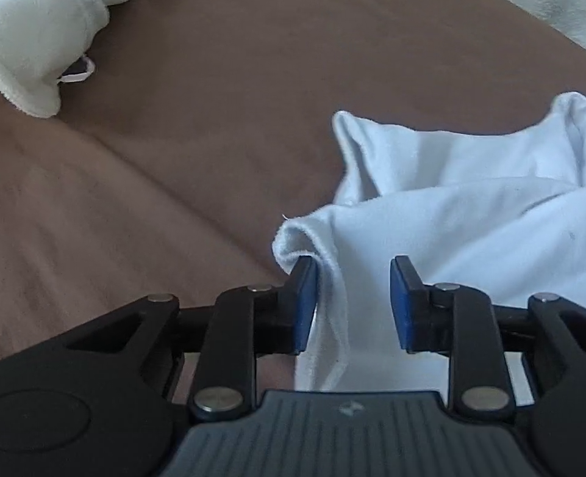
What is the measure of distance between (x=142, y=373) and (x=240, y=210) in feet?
0.521

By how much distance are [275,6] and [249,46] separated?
0.057 metres

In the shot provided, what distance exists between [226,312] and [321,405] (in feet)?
0.123

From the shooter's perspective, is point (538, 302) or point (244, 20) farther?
point (244, 20)

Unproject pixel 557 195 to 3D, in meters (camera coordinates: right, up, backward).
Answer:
(0.157, 0.022, -0.243)

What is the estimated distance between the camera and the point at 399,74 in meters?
0.318

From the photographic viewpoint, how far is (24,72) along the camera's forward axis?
169 millimetres

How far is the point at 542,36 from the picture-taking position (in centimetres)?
44.0

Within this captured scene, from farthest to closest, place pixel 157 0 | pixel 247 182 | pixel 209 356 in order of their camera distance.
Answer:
pixel 157 0 > pixel 247 182 > pixel 209 356

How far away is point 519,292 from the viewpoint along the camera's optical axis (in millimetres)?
219

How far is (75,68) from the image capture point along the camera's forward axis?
0.724 feet

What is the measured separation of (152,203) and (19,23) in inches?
4.22

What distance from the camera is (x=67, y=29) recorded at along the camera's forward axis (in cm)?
19.1

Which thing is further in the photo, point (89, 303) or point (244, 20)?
point (244, 20)

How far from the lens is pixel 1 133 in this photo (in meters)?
0.211

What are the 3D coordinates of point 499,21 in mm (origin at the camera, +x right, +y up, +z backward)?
(220, 230, -418)

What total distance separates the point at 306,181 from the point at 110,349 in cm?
17.6

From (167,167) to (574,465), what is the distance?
218mm

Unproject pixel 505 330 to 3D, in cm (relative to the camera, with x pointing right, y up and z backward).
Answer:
(4.6, -2.1, -9.3)

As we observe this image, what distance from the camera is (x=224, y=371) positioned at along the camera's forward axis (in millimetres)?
76

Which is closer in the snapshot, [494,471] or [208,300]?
[494,471]

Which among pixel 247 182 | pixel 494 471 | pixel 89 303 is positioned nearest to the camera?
pixel 494 471

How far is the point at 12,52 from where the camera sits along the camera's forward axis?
0.522 feet
